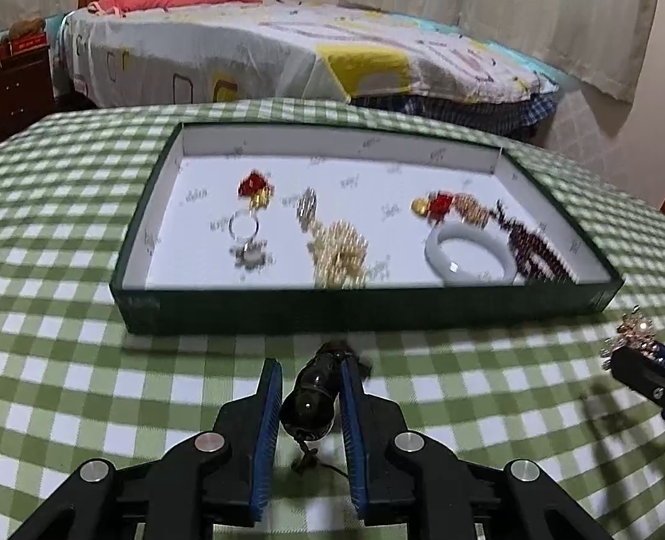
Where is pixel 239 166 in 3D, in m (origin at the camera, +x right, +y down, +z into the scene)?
(-0.080, -0.090, 0.311)

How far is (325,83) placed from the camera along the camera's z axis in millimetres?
512

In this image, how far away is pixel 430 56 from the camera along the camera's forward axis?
2.632ft

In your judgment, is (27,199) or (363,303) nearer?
(363,303)

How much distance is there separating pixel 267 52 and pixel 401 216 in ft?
1.440

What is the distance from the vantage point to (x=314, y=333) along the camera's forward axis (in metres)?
0.193

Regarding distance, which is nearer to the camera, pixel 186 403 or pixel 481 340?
pixel 186 403

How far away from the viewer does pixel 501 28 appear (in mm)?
1348

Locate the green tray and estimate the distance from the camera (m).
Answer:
[361,306], 0.180 m

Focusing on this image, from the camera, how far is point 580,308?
229mm

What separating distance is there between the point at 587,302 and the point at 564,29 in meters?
1.615

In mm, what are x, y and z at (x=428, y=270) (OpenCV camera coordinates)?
(63, 0, 244)

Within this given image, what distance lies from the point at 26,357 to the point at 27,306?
39 millimetres

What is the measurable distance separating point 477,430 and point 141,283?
19.2 centimetres

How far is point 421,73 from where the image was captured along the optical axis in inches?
26.08

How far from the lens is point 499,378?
7.37 inches

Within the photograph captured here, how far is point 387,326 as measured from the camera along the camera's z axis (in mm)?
197

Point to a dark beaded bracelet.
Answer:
(313, 398)

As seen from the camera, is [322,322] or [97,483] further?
[322,322]
